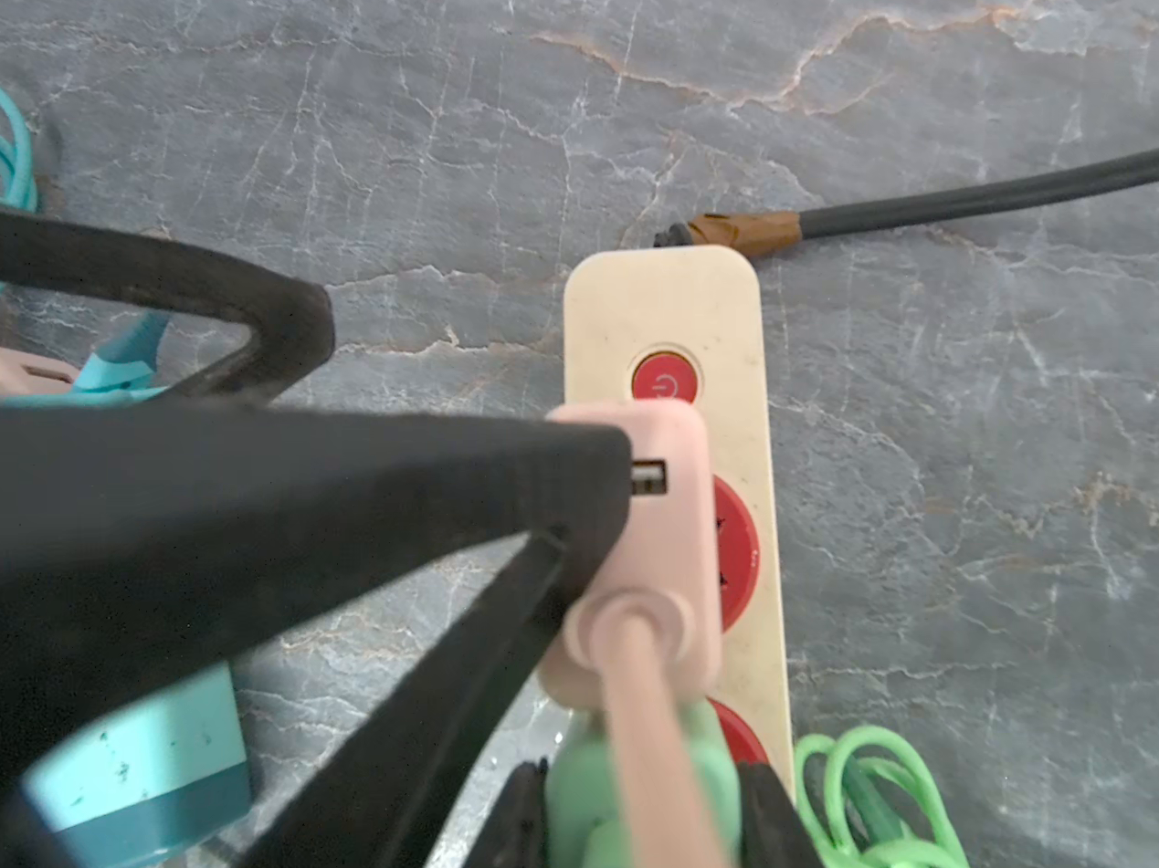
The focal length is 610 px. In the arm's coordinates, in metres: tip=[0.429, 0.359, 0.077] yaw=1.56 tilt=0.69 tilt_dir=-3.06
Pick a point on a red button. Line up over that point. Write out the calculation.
Red button: at (664, 377)
Going straight down, the gripper lands at: (645, 795)
Offset right in the image ≈ 0.002 m
Offset up in the image ≈ 0.073 m
Image right, in the arm's axes = (cos(yaw), sin(yaw)) = (cos(1.56), sin(1.56)) = (0.011, 1.000)
Image up, in the arm's axes = (-sin(yaw), cos(yaw)) = (-1.000, 0.011)
Move = offset right × image right + offset up × image up = 0.002 × (0.011, 1.000) + 0.073 × (-1.000, 0.011) = (-0.073, 0.003) m
Target = tip + move = (0.429, 0.359) + (-0.073, 0.003) = (0.356, 0.362) m
Distance to move = √((-0.073)² + 0.003²) = 0.073 m
Lined up before moving (within 0.02 m)? 0.073 ≥ 0.02, so no
